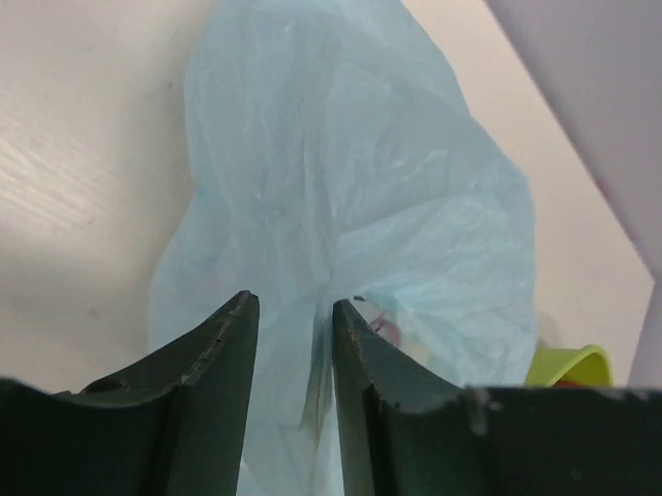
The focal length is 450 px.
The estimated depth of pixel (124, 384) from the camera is 7.2cm.
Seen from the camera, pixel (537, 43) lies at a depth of 53.0cm.
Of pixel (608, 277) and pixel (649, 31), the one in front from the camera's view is pixel (649, 31).
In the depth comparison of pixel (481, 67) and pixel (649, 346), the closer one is pixel (481, 67).
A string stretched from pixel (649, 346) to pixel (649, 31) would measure 64.1cm.
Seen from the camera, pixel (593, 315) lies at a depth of 71.8cm.
